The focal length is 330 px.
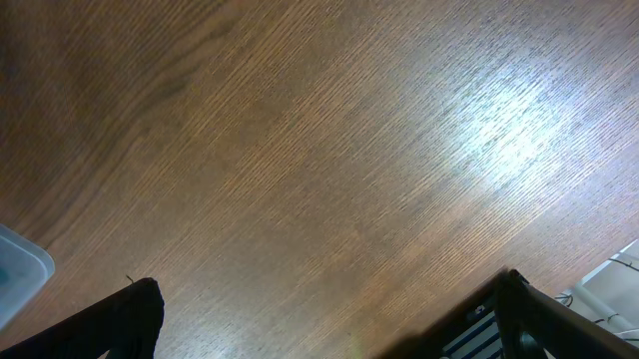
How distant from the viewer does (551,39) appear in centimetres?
23.3

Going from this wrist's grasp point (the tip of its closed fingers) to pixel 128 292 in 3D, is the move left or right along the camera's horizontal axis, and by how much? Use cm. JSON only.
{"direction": "left", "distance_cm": 4.7}

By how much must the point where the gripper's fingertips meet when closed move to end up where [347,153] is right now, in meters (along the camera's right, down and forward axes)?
(0.025, -0.055, 0.160)

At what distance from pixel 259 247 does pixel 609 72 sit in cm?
30.9

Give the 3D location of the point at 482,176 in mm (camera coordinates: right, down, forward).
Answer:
(138, -2, 269)

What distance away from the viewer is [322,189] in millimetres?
265

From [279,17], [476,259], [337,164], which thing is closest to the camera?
[279,17]

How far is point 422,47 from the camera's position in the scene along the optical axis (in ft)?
0.756

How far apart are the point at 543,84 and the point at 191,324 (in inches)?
14.36

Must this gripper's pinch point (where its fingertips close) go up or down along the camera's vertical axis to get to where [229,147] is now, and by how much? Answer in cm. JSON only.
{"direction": "up", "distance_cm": 5.9}

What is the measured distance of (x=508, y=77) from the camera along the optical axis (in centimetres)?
24.1

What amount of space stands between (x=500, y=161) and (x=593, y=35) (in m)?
0.108

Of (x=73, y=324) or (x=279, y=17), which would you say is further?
(x=279, y=17)

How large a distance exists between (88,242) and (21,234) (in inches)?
2.02

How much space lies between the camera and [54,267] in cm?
27.4

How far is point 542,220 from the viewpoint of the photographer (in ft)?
0.945

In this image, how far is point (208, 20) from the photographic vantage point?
21.6 centimetres

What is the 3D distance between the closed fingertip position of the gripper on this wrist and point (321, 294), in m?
0.219

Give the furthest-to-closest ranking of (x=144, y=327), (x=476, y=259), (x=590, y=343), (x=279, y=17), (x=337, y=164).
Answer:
(x=476, y=259) → (x=337, y=164) → (x=279, y=17) → (x=144, y=327) → (x=590, y=343)

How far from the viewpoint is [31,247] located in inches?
10.44

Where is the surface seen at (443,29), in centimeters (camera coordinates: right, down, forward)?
(9.0, -10.5, 22.7)

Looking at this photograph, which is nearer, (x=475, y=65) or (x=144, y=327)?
(x=144, y=327)

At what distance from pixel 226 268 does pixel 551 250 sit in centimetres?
30.0

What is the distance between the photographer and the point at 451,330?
1.043 ft

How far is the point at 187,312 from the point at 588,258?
1.257 feet

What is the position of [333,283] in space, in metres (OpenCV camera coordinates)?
(0.016, 0.097, 0.298)

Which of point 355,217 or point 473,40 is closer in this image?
point 473,40
